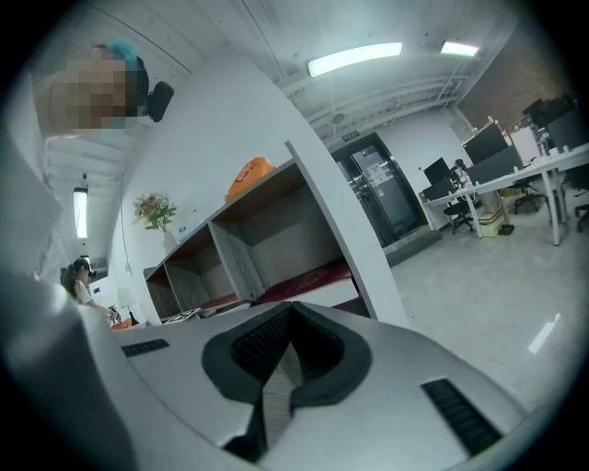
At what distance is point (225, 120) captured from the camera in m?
0.476

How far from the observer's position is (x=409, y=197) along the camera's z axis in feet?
7.877

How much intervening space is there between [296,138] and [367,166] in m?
3.068

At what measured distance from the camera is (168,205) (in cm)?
48.9

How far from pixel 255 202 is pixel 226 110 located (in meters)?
0.538

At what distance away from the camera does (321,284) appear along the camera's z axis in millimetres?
233

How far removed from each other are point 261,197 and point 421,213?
343.5 centimetres

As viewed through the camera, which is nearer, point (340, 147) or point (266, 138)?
point (266, 138)

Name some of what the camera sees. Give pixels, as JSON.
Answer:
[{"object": "book", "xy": [318, 277]}]

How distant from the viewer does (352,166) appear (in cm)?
282.5

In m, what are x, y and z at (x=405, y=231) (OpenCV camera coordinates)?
(2.373, -0.023, 2.494)

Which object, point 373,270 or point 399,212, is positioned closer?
point 373,270

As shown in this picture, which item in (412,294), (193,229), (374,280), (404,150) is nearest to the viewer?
(374,280)

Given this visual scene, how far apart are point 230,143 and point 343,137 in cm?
245.6

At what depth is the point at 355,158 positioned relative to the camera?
2783mm

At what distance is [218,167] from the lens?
1.566ft

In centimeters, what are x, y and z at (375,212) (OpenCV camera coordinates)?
(174.6, -43.9, 272.6)

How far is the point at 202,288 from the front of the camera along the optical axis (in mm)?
499
